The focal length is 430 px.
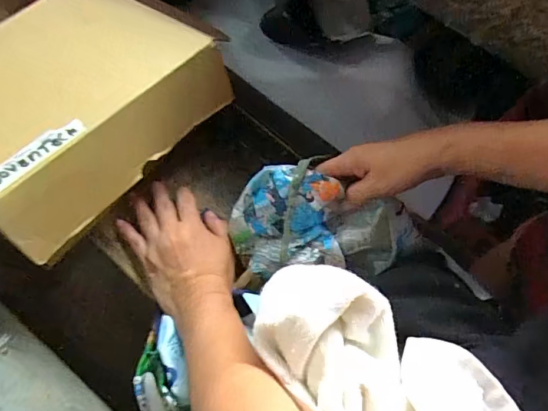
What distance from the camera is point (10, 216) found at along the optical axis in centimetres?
33.7

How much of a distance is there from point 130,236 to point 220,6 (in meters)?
0.761

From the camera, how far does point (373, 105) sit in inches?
42.19

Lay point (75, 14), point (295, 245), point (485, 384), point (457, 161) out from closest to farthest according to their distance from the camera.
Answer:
point (485, 384) → point (457, 161) → point (295, 245) → point (75, 14)

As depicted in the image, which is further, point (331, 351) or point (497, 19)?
point (497, 19)

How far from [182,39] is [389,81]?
27.15 inches

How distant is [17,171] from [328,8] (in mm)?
948

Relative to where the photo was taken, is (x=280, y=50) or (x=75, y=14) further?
(x=280, y=50)

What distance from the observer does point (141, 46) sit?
0.469 metres

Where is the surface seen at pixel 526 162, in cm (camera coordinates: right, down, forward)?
(20.4, -3.5, 34.5)

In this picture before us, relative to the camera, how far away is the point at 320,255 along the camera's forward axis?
413 mm

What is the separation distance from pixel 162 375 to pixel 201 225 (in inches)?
5.71

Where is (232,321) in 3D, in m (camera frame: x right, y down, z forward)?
(-0.037, 0.103, 0.380)

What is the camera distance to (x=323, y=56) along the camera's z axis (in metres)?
1.055

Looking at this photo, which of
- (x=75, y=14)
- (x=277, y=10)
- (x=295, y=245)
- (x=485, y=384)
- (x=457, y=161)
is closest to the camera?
(x=485, y=384)

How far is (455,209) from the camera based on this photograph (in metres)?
0.795

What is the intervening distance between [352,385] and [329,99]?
0.863 m

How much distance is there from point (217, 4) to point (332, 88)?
337 millimetres

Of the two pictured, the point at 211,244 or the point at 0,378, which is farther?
the point at 211,244

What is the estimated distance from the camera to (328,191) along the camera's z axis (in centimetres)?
41.0

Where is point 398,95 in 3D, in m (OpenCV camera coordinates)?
(0.304, -0.269, 1.049)

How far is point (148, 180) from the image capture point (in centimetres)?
48.2

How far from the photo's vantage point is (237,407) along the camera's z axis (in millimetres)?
272
